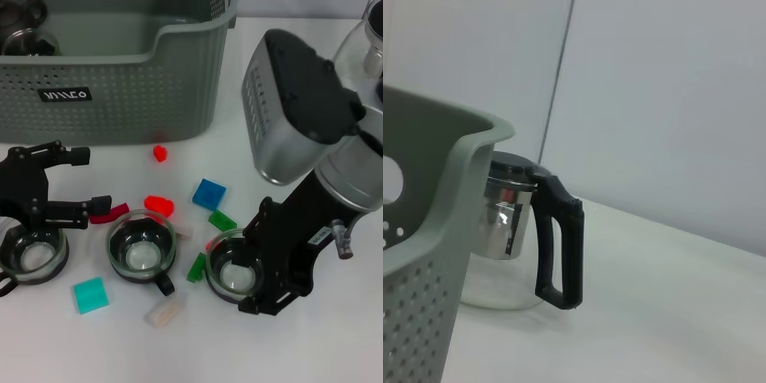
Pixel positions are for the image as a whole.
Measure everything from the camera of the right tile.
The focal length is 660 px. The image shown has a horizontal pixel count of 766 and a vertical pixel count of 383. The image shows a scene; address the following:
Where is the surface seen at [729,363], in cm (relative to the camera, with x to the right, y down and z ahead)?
(13.2, 14.6, 56.6)

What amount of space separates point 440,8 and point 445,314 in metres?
0.426

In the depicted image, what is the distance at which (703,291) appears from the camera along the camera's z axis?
2.347 feet

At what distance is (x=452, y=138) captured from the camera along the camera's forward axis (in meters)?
0.329

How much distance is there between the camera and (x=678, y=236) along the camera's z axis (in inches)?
35.30

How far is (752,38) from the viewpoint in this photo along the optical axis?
2.831 feet

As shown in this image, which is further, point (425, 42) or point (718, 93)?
point (718, 93)

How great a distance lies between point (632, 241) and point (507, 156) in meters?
0.312

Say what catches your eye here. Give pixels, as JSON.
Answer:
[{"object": "glass pitcher", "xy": [515, 235]}]

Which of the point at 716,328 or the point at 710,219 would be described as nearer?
the point at 716,328

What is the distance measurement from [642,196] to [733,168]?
0.131 meters

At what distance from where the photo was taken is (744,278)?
31.02 inches

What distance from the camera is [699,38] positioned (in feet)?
2.896

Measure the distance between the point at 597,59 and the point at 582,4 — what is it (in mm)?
76

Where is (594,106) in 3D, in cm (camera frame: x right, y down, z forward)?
(2.9, -12.2, 94.7)

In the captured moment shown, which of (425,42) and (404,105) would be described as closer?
(404,105)

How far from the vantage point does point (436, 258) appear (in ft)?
0.875

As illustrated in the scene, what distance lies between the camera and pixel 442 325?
11.76 inches
